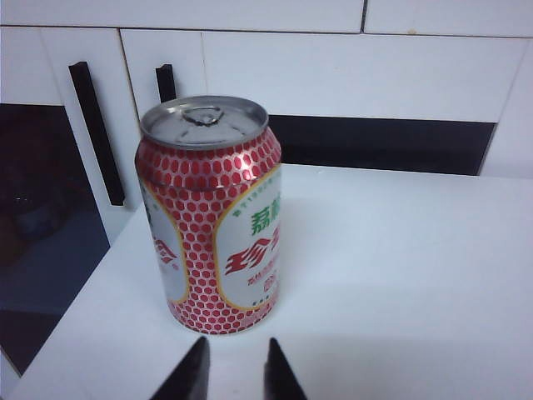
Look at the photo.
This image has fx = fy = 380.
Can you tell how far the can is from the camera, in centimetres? 15.5cm
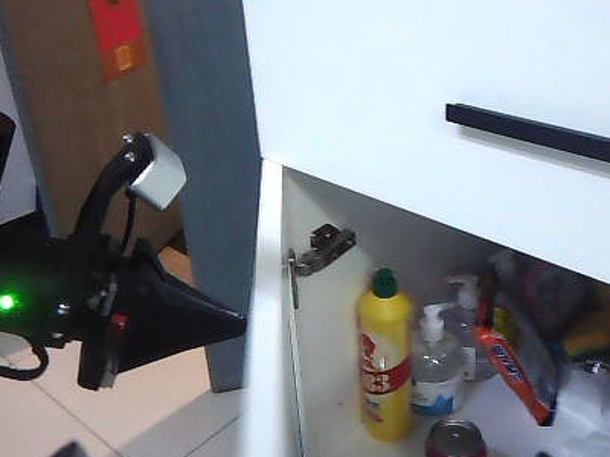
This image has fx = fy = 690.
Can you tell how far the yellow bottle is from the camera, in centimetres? 80.4cm
